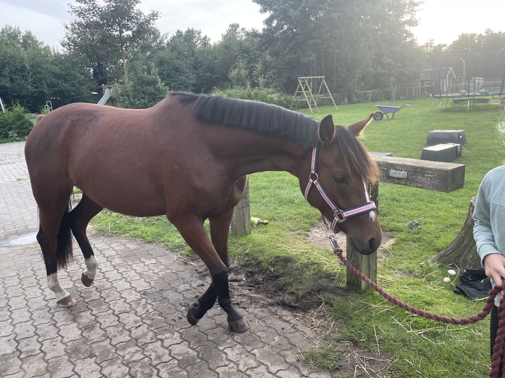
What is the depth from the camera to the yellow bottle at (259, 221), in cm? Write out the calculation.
Edges: (250, 220), (268, 223)
Physical span across the line of sight ~ 24.7 cm
Span in the image = sqrt((268 - 250)**2 + (223 - 220)**2) = 18 px
Focal length ~ 350 px
Depth = focal length * physical span / span in the image = 350 * 24.7 / 18 = 480.3 cm
